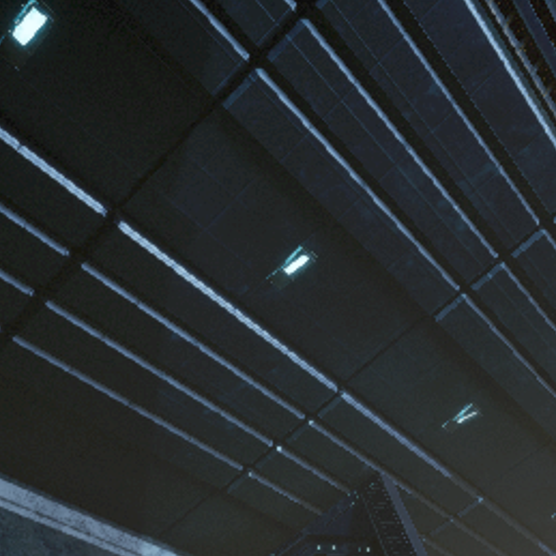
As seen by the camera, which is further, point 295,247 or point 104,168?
point 295,247

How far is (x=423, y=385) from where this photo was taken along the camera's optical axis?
49.0 feet

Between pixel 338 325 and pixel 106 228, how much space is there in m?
4.83

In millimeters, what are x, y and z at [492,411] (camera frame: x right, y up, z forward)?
(5073, -3208, 15879)

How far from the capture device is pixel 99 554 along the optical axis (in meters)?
13.9

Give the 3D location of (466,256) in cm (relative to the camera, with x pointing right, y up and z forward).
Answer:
(356, 31, 1314)

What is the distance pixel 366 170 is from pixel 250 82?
7.97 feet

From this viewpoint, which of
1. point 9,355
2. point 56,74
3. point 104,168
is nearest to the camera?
point 56,74

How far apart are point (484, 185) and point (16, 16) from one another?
25.5ft

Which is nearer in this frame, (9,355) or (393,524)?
(9,355)

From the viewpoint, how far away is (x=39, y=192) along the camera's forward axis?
10.8m

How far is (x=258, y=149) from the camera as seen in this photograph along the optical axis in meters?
11.4

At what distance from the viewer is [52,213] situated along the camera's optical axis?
35.9 ft

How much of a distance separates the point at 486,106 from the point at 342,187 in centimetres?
262

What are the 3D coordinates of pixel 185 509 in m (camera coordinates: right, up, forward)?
(-2.15, -5.44, 15.32)

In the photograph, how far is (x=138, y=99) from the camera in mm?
10644

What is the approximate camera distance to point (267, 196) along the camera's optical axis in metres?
11.9

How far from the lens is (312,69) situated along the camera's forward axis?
35.4 feet

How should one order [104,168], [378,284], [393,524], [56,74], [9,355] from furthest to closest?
[393,524], [378,284], [9,355], [104,168], [56,74]

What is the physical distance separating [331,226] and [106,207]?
386 centimetres

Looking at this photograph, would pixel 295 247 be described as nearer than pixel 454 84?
No

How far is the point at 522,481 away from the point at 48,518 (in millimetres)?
11993

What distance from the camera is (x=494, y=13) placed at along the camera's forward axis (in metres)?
11.4
